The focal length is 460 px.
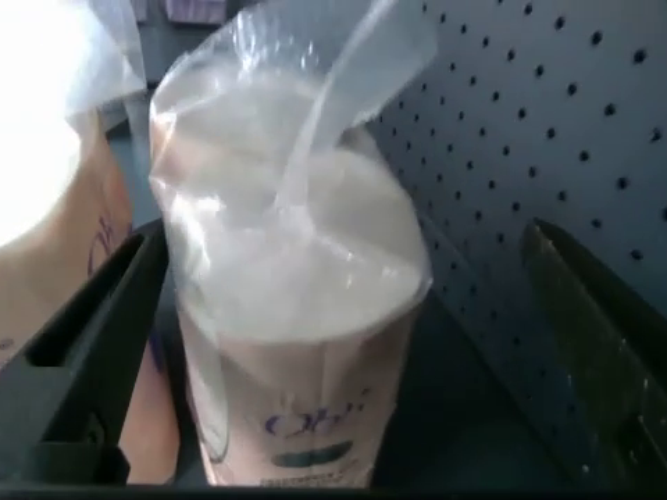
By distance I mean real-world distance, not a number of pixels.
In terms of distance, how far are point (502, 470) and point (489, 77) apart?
0.250 metres

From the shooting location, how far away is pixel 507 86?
11.91 inches

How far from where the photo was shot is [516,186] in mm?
303

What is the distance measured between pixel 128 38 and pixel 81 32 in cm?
1.9

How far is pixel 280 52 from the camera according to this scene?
0.584 ft

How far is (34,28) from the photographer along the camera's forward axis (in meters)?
0.170

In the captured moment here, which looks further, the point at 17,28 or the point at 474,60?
the point at 474,60

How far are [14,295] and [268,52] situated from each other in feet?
0.404

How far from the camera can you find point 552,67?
27.3cm

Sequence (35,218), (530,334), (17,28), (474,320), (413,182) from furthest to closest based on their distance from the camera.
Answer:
(413,182)
(474,320)
(530,334)
(17,28)
(35,218)

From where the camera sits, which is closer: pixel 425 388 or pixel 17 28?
pixel 17 28

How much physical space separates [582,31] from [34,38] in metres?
0.263

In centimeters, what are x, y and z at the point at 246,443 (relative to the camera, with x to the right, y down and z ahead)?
(-2.6, 5.8, 13.8)

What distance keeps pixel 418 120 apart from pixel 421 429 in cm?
24.2

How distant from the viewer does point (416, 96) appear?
0.393 meters

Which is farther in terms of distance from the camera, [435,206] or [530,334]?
[435,206]

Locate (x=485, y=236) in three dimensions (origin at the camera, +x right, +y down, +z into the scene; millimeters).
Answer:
(105, -9, 331)

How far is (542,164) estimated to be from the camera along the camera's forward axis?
0.283 m

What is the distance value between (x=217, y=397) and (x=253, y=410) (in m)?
0.011

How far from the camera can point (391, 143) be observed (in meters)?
0.431

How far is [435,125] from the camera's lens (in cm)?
37.2

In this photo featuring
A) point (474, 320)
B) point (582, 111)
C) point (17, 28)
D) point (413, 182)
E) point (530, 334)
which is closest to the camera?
point (17, 28)

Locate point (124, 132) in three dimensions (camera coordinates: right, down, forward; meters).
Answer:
(-0.244, -0.136, 0.523)
